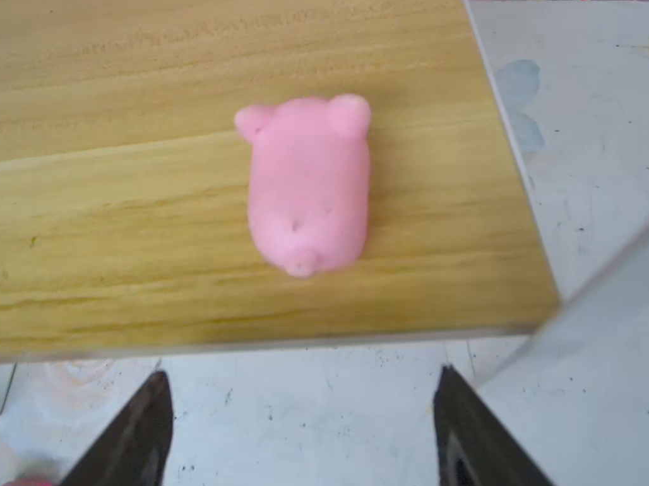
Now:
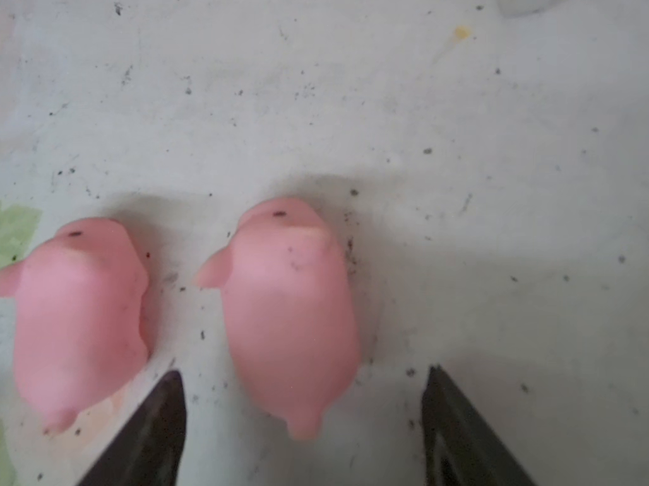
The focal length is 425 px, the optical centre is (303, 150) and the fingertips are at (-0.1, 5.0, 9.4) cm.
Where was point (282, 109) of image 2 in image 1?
[330, 443]
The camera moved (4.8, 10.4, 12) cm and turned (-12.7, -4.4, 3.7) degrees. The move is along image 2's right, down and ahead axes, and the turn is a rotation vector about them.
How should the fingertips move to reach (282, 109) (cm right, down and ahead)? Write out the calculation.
Match in image 1: (330, 443)
Lens distortion: small, but non-square pixels can throw off triangulation
Depth: about 13.3 cm
Right of the camera = (x - centre x) * depth / focal length = (282 - 303) * 13.3 / 425 = -0.7 cm
Down from the camera = (y - centre y) * depth / focal length = (109 - 150) * 13.3 / 425 = -1.3 cm
Offset = (right, down, depth) - fingertips = (-0.7, -1.3, 13.3) - (-0.1, 5.0, 9.4) = (-0.6, -6.3, 3.9) cm
If I closed now, would that point be between the fingertips? no
